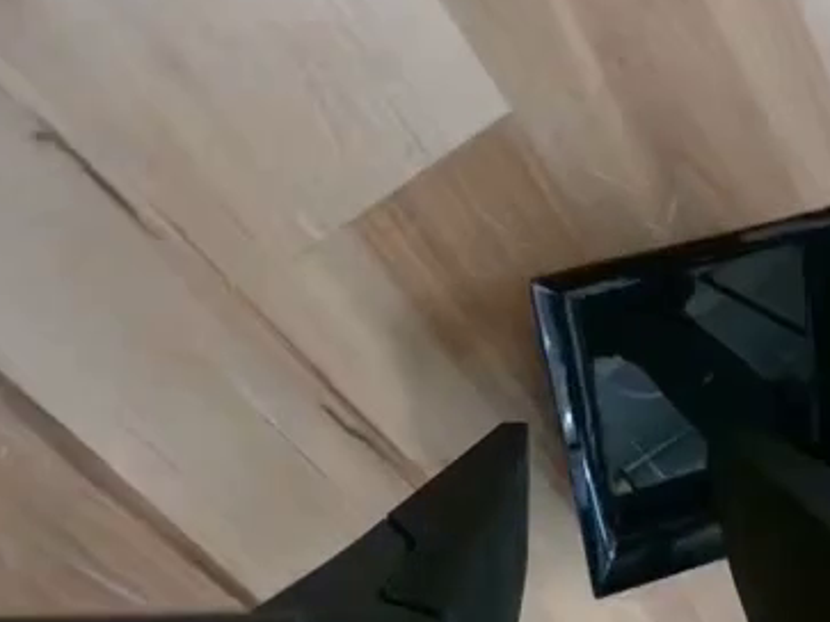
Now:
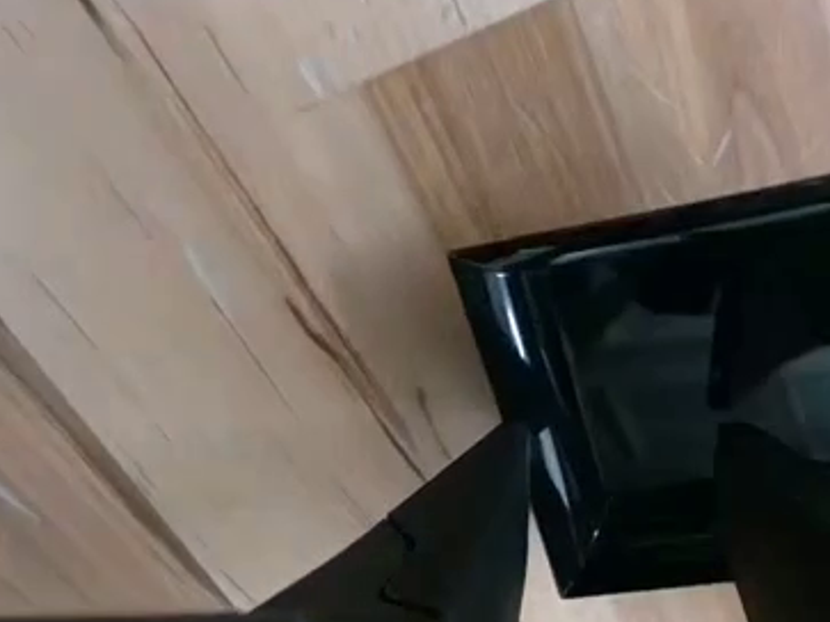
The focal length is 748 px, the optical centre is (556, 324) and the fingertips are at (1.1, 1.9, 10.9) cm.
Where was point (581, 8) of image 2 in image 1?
[525, 121]
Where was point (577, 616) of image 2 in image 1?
[613, 617]
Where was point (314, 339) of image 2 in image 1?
[351, 433]
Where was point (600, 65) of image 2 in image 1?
[549, 164]
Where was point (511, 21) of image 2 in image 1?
[467, 145]
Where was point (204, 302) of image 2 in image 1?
[258, 421]
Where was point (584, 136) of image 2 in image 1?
[545, 224]
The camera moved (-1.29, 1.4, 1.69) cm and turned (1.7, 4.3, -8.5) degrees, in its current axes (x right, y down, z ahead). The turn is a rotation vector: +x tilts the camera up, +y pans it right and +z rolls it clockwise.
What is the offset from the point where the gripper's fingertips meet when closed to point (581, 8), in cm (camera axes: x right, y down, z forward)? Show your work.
Same point in image 1: (525, 121)
Lens distortion: small
With the camera's turn undone = (525, 121) rotated by (-1.7, -4.3, 8.5) degrees = (498, 137)
Disparity in y = 137 - 8 = 129 px
Pixels from centre = 137 - 324 = -187 px
Depth = (focal length · move down - pixels from centre · move ahead) / disparity = (748 · 1.4 - (-187) · 1.69) / 129 = (1047.2 - (-316.03)) / 129 = 1363.23 / 129 = 10.6 cm
Right of the camera = (x - centre x) · depth / focal length = (581 - 556) · 10.6 / 748 = 0.4 cm
Down from the camera = (y - centre y) · depth / focal length = (8 - 324) · 10.6 / 748 = -4.5 cm
From the fingertips = (right, down, depth) - fingertips = (0.4, -4.5, 10.6) - (1.1, 1.9, 10.9) = (-0.7, -6.4, -0.3) cm
Between the fingers? no
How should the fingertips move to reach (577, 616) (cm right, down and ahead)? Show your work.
Same point in image 1: (613, 617)
Lens distortion: small
With the camera's turn undone = (613, 617) rotated by (-1.7, -4.3, 8.5) degrees = (511, 644)
Disparity in x = 511 - 577 = -66 px
Pixels from centre = 511 - 556 = -45 px
Depth = (focal length · move right - pixels from centre · move ahead) / disparity = (748 · (-1.29) - (-45) · 1.69) / (-66) = (-964.92 - (-76.05)) / (-66) = -888.87 / (-66) = 13.5 cm
Right of the camera = (x - centre x) · depth / focal length = (577 - 556) · 13.5 / 748 = 0.4 cm
Down from the camera = (y - centre y) · depth / focal length = (616 - 324) · 13.5 / 748 = 5.3 cm
From the fingertips = (right, down, depth) - fingertips = (0.4, 5.3, 13.5) - (1.1, 1.9, 10.9) = (-0.7, 3.4, 2.6) cm
Between the fingers? no
